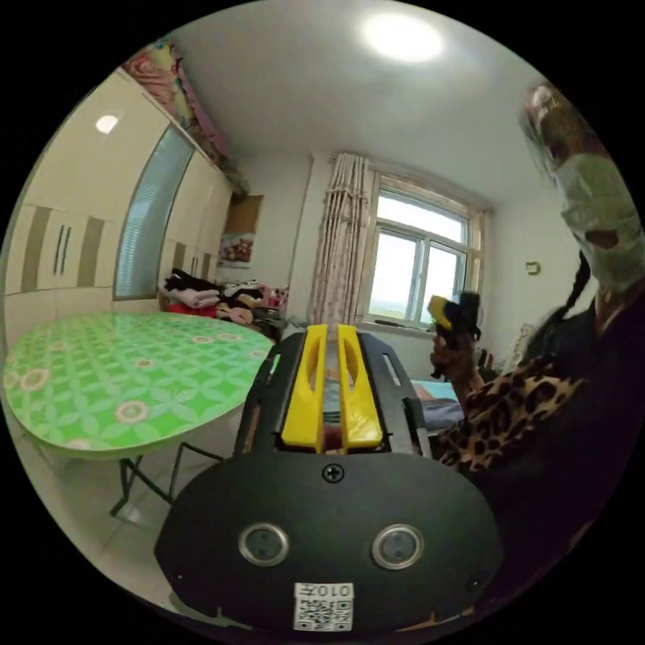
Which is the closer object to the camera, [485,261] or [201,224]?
[201,224]

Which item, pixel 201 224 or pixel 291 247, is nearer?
pixel 201 224

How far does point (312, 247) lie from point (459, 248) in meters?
2.735

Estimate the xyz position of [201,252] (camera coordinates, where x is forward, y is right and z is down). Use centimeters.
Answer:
(203.4, -159.6, -99.5)

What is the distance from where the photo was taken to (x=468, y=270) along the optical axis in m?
2.847

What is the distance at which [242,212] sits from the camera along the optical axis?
2.605 metres

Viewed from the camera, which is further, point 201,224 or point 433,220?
point 433,220

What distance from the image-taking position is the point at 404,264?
2956 millimetres

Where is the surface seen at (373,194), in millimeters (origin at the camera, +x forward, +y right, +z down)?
(2414, 748, -2076)

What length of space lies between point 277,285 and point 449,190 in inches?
142.27

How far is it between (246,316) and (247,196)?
2.149 metres

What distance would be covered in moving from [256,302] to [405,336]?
2.191 metres

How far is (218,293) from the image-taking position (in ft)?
6.598

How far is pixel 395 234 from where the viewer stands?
9.453 ft

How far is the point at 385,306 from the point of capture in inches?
119.38

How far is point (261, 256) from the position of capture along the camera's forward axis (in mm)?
2715

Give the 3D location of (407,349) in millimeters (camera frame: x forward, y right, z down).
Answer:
(2725, 1270, 298)

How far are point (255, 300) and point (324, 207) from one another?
1684mm

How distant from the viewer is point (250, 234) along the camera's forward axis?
2.666 m

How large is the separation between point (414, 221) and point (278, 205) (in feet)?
7.714

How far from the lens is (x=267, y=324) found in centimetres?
222.4
